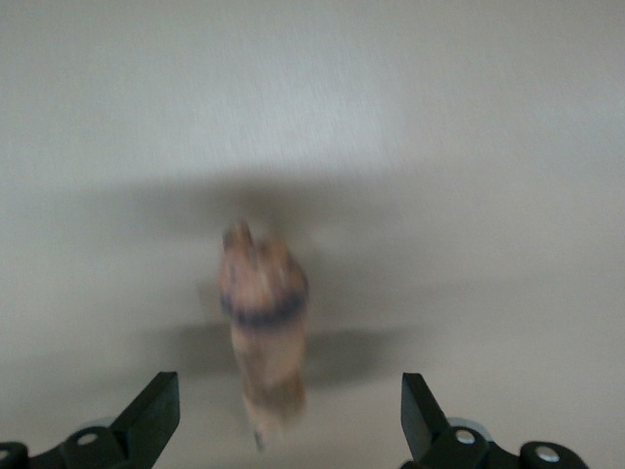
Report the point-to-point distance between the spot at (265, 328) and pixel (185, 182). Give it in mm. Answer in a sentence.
My estimate is 83 mm.
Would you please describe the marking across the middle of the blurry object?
A dark band runs across the middle of the object.
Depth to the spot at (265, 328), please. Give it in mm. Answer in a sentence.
The spot at (265, 328) sits about 150 mm away.
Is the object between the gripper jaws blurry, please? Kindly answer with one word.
Yes
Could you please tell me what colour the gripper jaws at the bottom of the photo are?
Black
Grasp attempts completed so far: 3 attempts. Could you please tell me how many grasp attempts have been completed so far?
3 attempts
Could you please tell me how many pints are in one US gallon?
There are 8 US pints in one US gallon.
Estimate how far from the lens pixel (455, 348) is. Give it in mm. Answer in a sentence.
I'd estimate 214 mm.
